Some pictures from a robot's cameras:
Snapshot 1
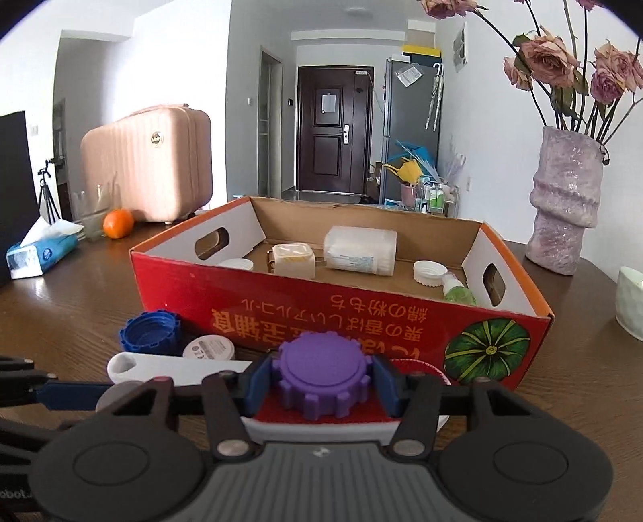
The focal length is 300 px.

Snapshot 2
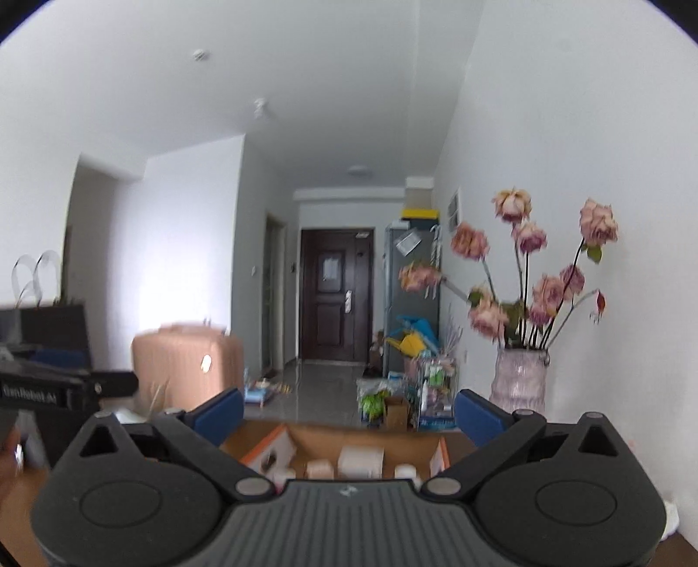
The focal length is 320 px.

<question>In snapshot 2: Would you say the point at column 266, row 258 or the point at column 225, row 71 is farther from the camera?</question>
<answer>The point at column 266, row 258.</answer>
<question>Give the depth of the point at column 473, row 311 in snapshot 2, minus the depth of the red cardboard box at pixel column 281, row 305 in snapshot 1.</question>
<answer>34.4 centimetres.</answer>
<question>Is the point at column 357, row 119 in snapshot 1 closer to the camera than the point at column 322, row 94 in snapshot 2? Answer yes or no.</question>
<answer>No.</answer>
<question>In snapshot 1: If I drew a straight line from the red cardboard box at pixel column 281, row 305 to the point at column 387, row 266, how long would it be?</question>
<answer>17.1 centimetres.</answer>
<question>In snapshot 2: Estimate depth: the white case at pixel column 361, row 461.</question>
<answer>56.0 centimetres.</answer>
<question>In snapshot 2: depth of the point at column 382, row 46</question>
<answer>149.4 centimetres.</answer>
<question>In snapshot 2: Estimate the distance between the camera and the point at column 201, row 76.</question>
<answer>169.4 centimetres.</answer>
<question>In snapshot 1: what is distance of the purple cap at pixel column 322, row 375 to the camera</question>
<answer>12.8 centimetres.</answer>
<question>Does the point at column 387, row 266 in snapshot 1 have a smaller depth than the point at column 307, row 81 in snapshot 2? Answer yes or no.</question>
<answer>Yes.</answer>
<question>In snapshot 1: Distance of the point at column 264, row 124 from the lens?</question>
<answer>328.7 centimetres.</answer>
